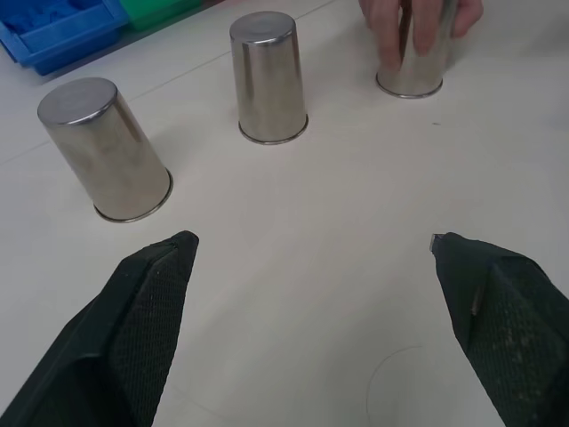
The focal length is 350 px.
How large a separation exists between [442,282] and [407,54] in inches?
9.44

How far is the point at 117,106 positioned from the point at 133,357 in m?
0.170

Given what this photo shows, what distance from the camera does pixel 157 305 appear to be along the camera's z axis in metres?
0.074

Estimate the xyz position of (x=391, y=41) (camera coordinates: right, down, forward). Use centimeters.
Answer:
(8.3, -13.6, 27.0)

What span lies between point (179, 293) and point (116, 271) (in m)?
0.019

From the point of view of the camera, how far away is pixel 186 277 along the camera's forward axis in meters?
0.092

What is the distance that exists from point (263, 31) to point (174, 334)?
0.207 meters

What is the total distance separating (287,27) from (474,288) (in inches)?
8.28

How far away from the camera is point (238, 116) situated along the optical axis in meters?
0.293

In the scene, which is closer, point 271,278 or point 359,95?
point 271,278

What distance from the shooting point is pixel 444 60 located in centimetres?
28.4

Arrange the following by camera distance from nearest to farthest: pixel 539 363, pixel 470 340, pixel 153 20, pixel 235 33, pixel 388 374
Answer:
pixel 539 363 < pixel 470 340 < pixel 388 374 < pixel 235 33 < pixel 153 20

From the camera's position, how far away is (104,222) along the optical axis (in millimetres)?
235

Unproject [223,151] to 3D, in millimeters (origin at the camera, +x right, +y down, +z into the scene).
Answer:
(-46, -49, 267)

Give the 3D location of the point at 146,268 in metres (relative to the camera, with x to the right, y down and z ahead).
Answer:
(-0.029, 0.011, 0.072)

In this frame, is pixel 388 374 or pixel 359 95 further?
pixel 359 95

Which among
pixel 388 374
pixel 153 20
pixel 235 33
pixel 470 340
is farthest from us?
pixel 153 20

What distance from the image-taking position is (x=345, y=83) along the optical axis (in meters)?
0.309

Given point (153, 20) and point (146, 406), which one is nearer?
point (146, 406)

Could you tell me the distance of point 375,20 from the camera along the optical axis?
26.6 cm

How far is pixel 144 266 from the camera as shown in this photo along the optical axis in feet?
0.239

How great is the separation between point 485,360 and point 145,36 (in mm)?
438

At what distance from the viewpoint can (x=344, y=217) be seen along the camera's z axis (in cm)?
22.1
